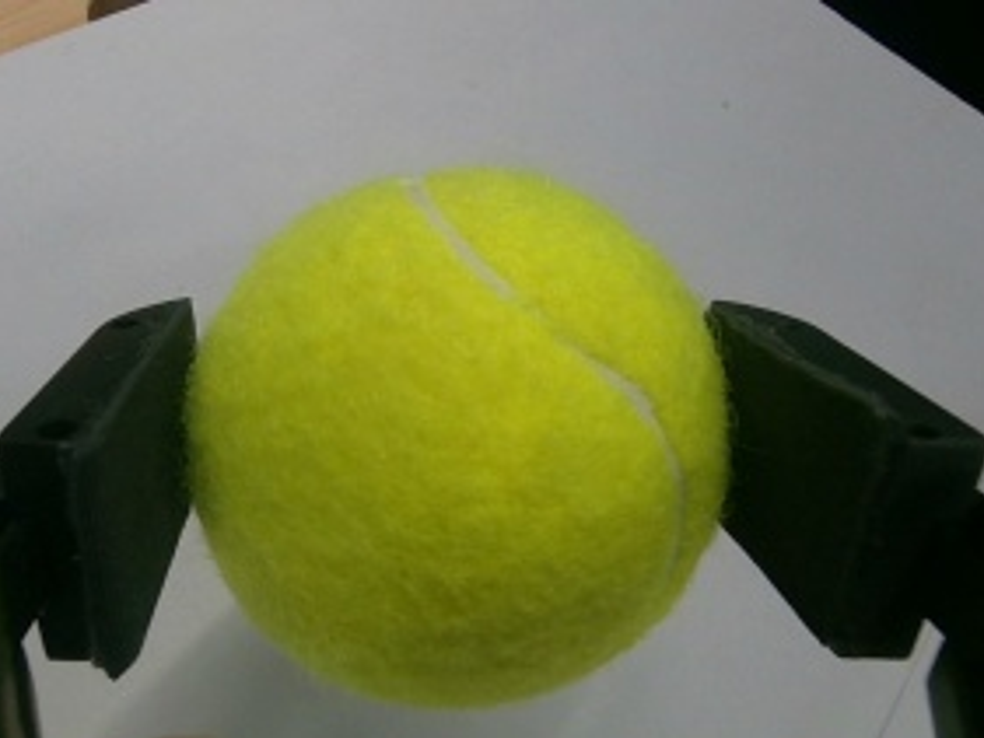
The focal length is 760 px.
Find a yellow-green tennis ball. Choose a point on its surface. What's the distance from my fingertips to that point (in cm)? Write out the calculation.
Where the fingertips would meet: at (432, 386), depth ~ 10.8 cm
Yellow-green tennis ball: at (456, 393), depth ~ 6.3 cm
Forward = object depth - fingertip depth = 6.3 - 10.8 = -4.5 cm
Right of the fingertips ~ 0.0 cm
Down from the fingertips ~ 0.2 cm
Straight-line distance = sqrt(forward**2 + right**2 + down**2) = sqrt((-4.5)**2 + 0.0**2 + 0.2**2) = 4.5 cm
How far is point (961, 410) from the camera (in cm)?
24.1
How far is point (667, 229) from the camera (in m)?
0.252
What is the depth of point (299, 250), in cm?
7.2
